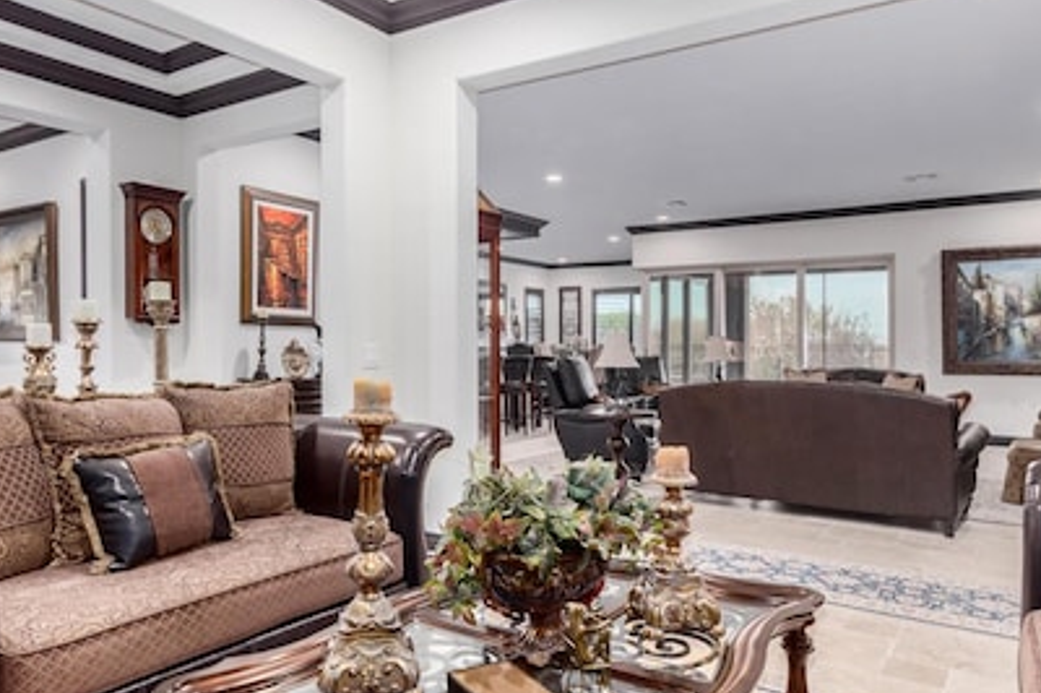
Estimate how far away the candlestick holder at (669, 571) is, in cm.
171.9
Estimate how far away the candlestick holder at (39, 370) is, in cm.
263.6
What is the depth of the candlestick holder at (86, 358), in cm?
293.2
